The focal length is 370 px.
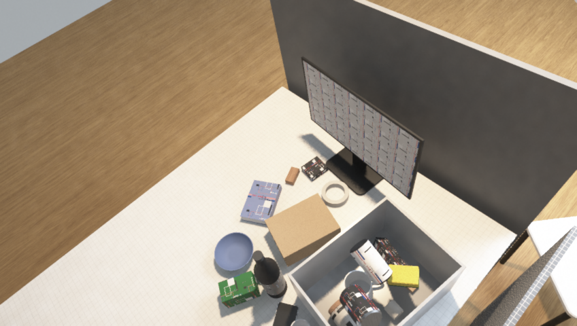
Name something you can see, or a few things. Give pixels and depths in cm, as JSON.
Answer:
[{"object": "bottle", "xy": [269, 275], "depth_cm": 111.0}, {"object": "book", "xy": [260, 202], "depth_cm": 145.9}, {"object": "box", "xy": [314, 168], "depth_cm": 151.8}, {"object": "bowl", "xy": [233, 251], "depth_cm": 138.8}]

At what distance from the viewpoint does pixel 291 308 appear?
1.234 meters

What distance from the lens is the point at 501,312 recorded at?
45.12 inches

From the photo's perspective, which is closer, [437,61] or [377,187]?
[437,61]

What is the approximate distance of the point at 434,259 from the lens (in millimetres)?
1142

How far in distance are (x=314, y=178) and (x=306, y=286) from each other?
44.5 cm

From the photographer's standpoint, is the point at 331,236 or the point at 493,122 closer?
the point at 493,122

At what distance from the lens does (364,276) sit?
3.830 feet

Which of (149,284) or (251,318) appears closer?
(251,318)

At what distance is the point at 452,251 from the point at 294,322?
0.588 meters

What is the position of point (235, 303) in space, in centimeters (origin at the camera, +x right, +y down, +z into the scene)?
(-18.2, 48.1, 126.1)

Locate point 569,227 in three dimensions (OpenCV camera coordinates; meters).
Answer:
(1.297, 0.300, 1.712)

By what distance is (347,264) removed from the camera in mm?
1295

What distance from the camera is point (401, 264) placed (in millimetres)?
1158

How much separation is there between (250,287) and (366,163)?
614mm

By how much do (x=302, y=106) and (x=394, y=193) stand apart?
622 mm

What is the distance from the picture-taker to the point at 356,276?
3.872ft

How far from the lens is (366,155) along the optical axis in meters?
1.364
